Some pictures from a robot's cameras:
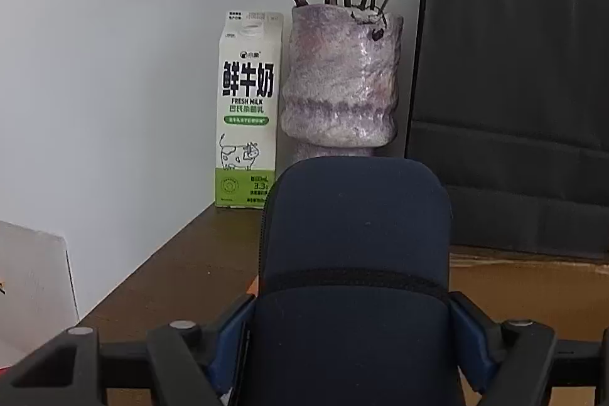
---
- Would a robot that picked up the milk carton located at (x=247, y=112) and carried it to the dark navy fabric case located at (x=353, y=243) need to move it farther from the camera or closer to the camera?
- Closer.
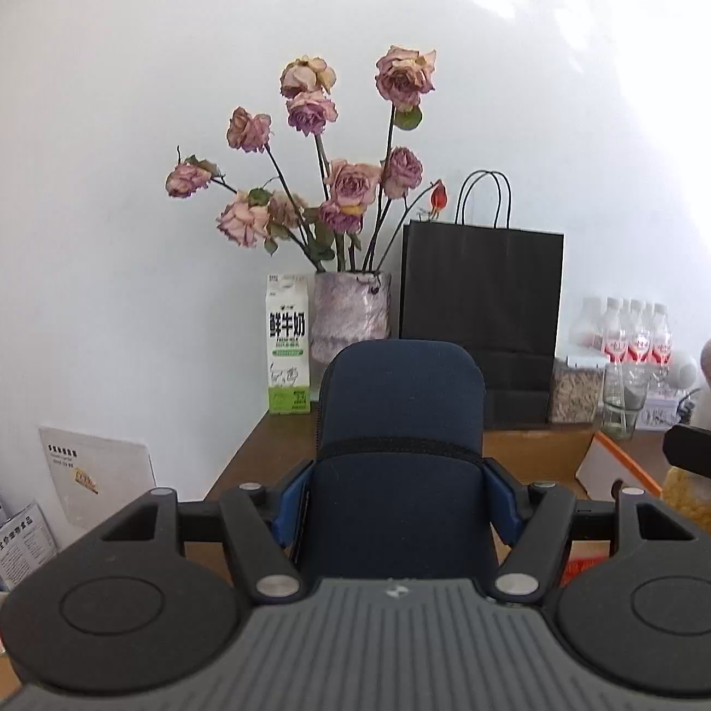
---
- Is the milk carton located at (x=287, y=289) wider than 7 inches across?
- No.
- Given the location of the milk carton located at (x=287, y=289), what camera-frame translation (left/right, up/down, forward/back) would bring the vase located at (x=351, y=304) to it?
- Left: 4.4 inches, up: 1.2 inches, forward: 1.1 inches.
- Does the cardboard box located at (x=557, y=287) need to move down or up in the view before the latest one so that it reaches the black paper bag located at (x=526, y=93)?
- Up.
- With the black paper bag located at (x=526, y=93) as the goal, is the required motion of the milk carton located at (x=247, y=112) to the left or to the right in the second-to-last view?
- Right.
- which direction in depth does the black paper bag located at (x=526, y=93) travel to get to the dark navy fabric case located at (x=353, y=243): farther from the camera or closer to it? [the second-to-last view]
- Closer.
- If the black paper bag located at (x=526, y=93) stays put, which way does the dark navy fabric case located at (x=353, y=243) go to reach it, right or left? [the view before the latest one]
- Right.
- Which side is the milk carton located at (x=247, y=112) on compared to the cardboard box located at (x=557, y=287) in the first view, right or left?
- Left.
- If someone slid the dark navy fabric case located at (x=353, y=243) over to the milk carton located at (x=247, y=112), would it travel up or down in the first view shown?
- Up.
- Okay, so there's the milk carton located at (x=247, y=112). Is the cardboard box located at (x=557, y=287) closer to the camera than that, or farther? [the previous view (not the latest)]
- Closer.
